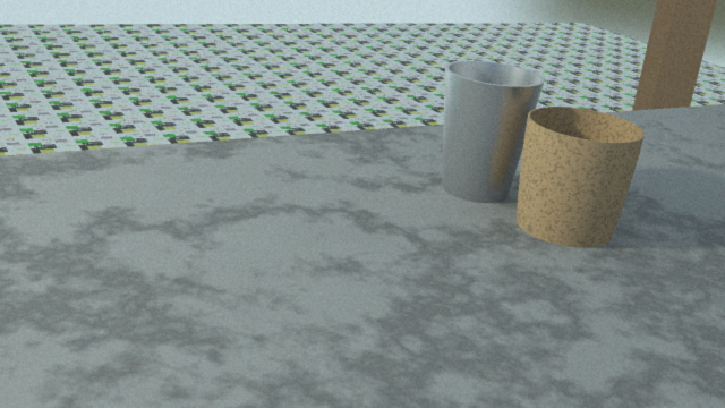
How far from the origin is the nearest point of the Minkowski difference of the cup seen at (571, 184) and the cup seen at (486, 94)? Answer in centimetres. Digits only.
0.8
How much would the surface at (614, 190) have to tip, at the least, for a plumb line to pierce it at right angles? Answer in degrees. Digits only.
86
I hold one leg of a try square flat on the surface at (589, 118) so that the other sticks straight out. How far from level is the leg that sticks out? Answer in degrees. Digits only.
1
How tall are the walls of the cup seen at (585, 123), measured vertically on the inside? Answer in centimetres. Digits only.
8.7
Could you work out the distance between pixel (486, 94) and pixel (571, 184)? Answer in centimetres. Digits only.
10.2
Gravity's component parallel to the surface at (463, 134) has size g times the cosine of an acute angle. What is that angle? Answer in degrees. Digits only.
7
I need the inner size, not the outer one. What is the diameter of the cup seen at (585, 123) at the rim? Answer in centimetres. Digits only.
8.7
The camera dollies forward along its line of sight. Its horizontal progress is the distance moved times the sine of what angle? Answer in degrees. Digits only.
68
